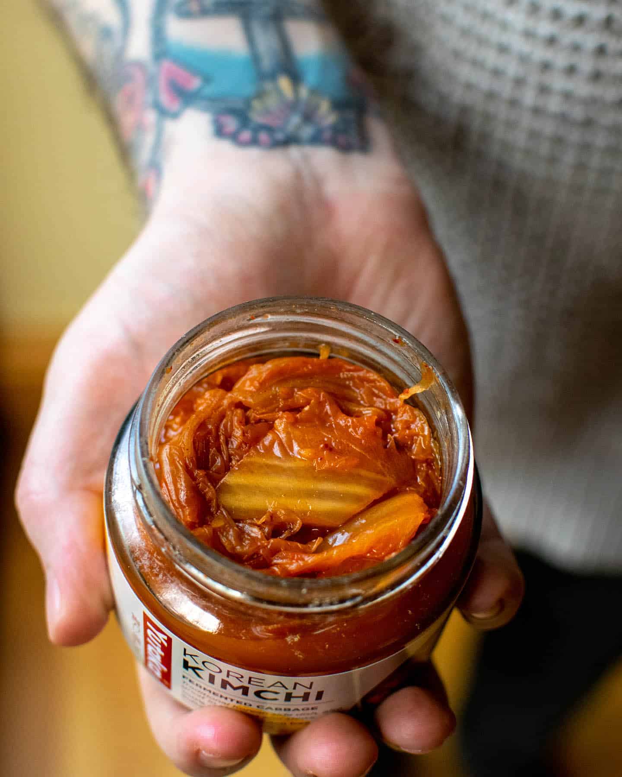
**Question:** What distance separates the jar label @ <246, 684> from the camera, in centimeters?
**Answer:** Approximately 27.4 centimeters.

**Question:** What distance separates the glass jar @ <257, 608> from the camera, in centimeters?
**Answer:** Approximately 25.7 centimeters.

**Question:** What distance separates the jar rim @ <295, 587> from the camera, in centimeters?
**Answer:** Approximately 25.0 centimeters.

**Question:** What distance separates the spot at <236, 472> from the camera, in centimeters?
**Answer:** Approximately 27.6 centimeters.

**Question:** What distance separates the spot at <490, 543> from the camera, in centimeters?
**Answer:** Approximately 32.5 centimeters.

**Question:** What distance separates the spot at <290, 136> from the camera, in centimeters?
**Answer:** Approximately 40.1 centimeters.

